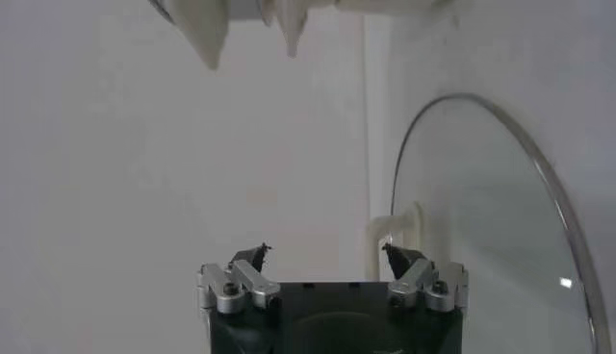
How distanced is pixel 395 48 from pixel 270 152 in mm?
249

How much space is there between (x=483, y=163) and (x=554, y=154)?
6.0 centimetres

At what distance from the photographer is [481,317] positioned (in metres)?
0.23

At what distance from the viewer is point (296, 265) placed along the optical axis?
1.776ft

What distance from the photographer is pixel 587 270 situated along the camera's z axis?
0.14 metres

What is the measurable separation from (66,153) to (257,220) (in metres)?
0.32

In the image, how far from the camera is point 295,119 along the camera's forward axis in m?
0.53

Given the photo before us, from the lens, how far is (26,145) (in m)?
0.48

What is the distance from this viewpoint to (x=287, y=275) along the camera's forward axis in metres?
0.54

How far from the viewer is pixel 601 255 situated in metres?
0.14

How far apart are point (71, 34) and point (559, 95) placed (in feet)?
2.01

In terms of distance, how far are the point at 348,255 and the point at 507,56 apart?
42.1cm

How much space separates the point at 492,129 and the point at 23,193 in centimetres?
63.3

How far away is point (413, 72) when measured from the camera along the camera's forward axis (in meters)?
0.33

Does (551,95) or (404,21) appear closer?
(551,95)

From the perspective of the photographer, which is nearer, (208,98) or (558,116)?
(558,116)

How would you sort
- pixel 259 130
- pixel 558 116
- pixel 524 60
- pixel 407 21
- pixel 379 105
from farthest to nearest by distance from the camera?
pixel 259 130, pixel 379 105, pixel 407 21, pixel 524 60, pixel 558 116

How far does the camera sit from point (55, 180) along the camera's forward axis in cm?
49.1

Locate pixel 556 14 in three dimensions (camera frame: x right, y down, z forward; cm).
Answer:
(12.1, -8.0, 15.4)

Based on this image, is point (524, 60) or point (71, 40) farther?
point (71, 40)

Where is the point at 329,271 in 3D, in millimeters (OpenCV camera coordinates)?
(35, 162, 549)

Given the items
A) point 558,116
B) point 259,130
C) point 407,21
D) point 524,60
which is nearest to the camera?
point 558,116

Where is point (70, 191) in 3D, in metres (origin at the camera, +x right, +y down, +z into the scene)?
(-0.377, 0.021, 0.495)
